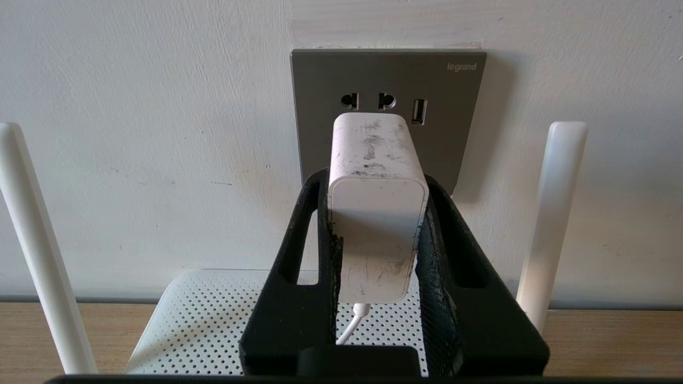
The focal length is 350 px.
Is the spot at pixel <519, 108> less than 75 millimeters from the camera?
Nope
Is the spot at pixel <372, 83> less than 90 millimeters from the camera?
Nope
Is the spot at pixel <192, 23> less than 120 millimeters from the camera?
Nope
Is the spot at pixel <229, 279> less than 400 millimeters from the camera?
Yep
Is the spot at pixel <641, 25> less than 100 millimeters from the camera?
Nope
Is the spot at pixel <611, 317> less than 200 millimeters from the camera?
Nope
